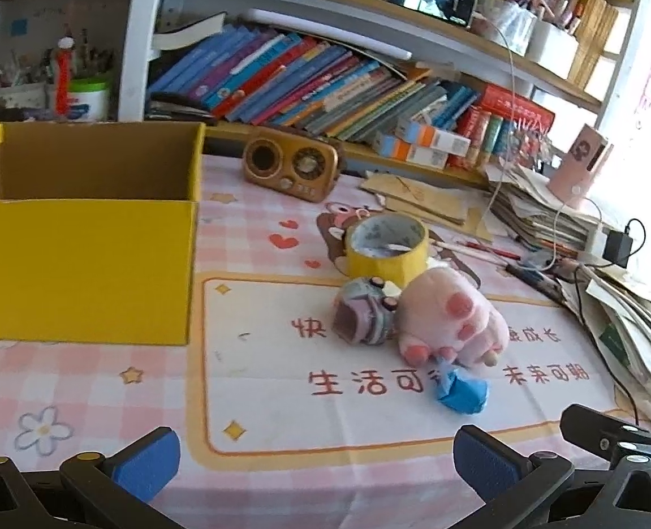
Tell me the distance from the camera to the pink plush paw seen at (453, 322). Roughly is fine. The camera is 32 cm from the pink plush paw seen at (453, 322).
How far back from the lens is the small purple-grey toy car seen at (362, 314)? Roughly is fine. Its depth is about 34 cm.
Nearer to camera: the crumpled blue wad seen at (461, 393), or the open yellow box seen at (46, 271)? The open yellow box is in front.
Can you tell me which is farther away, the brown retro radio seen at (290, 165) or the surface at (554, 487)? That's the brown retro radio seen at (290, 165).
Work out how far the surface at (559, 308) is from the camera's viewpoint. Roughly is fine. Roughly 53 cm.
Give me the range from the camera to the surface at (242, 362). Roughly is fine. Roughly 30 cm from the viewpoint.
